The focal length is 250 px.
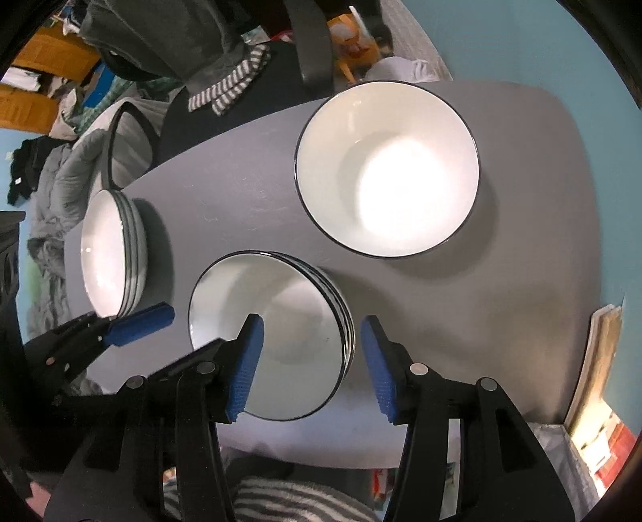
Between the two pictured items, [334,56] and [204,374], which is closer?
[204,374]

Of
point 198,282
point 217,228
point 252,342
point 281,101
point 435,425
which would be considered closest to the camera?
point 435,425

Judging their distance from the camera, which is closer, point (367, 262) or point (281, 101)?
point (367, 262)

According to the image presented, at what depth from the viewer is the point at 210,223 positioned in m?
0.233

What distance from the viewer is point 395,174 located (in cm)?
17.6

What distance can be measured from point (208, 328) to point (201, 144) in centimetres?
19.7

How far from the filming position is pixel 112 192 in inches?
8.53

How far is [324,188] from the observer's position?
165mm

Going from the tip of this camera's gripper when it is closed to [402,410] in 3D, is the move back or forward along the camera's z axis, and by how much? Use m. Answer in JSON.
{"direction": "back", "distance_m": 0.064}

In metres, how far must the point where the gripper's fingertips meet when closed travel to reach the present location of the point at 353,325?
0.076

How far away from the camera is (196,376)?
0.069 metres

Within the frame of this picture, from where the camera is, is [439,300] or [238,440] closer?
[439,300]

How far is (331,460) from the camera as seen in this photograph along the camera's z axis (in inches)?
8.27

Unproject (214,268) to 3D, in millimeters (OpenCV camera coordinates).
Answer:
(-67, 5, 158)

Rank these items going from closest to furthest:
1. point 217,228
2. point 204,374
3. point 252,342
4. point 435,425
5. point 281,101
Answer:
point 435,425 < point 204,374 < point 252,342 < point 217,228 < point 281,101

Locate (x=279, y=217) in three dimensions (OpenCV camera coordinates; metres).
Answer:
(-0.029, -0.038, 0.211)

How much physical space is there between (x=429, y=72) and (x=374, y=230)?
0.524 m

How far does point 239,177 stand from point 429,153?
0.557ft

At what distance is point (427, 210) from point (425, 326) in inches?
3.64

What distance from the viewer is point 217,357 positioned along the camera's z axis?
0.085 metres

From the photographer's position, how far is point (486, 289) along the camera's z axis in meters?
0.164

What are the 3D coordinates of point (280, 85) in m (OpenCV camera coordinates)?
(-0.067, -0.369, 0.418)

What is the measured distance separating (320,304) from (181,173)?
21.3cm

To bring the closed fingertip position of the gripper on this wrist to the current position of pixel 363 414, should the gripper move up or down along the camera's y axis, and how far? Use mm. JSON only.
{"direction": "down", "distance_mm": 111}

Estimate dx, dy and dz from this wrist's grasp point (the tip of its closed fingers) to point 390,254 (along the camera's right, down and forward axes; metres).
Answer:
(0.043, -0.040, 0.004)

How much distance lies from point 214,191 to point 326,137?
0.433 feet

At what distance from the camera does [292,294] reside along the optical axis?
19.7 cm
